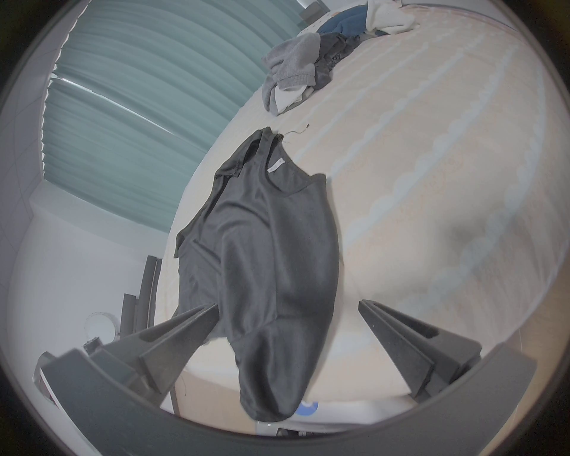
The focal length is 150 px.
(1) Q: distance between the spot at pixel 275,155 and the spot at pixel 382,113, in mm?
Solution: ~181 millimetres
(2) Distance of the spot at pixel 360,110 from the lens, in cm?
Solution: ~16.4 centimetres
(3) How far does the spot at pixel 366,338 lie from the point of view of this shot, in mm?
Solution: ~91 millimetres
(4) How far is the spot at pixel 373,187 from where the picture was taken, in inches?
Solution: ~5.0 inches
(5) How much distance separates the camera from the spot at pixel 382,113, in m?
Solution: ~0.138 metres
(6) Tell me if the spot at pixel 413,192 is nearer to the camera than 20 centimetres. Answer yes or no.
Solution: yes
